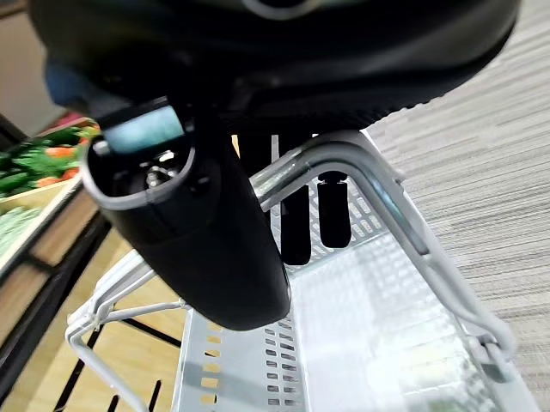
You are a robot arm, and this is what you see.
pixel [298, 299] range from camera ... 394 millimetres.
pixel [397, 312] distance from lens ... 329 millimetres.
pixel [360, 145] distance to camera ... 78 millimetres.
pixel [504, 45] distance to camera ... 54 millimetres.
